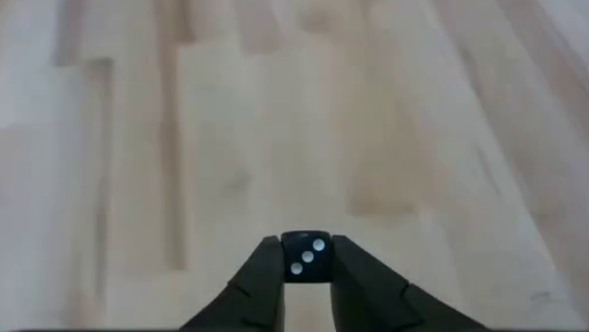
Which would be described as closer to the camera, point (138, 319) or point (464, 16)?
point (138, 319)

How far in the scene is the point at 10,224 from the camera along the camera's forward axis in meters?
0.196

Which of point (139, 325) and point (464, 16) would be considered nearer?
point (139, 325)

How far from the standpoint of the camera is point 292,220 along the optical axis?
195 millimetres

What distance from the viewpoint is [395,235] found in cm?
19.0

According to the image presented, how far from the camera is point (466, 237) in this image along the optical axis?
18.9 cm

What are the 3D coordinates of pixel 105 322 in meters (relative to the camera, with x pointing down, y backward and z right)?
(0.076, -0.172, -0.092)

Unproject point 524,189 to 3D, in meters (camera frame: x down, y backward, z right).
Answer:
(0.012, -0.201, 0.120)

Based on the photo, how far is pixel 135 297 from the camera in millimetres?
177

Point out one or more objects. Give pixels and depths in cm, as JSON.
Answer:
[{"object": "small black die", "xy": [307, 255], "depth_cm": 9.7}]

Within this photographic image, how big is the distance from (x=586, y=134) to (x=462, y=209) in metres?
0.087

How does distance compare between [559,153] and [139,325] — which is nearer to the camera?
[139,325]

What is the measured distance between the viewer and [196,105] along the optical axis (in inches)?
9.08

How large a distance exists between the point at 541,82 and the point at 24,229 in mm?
310

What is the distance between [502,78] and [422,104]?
5.4cm

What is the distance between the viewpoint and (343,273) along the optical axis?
0.085 metres

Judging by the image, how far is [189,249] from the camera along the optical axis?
7.42 inches

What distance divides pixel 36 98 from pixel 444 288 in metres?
0.267
